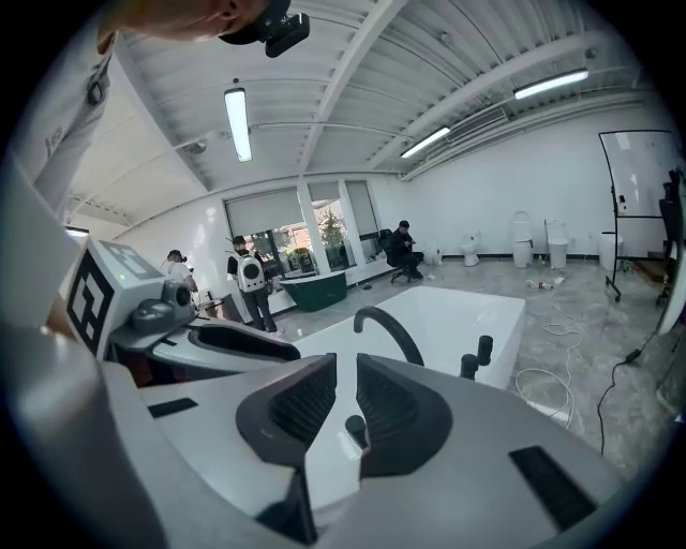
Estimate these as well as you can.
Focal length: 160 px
If I'm looking through this camera, how far away is the surface at (x=446, y=240) (metres)?
3.96
I want to know how far the surface at (x=435, y=313) is from the surface at (x=459, y=283). [metres]
1.89
Compared with the surface at (x=459, y=283), is the surface at (x=279, y=270) closer to the camera?
Nope
What's the camera's distance to the surface at (x=291, y=240) (metres)?
3.42
Compare the surface at (x=419, y=228) with the surface at (x=435, y=313): which one is closer to the camera?
surface at (x=435, y=313)
Could you work out the distance between the surface at (x=279, y=270) and the surface at (x=291, y=240) (metres)?
0.71
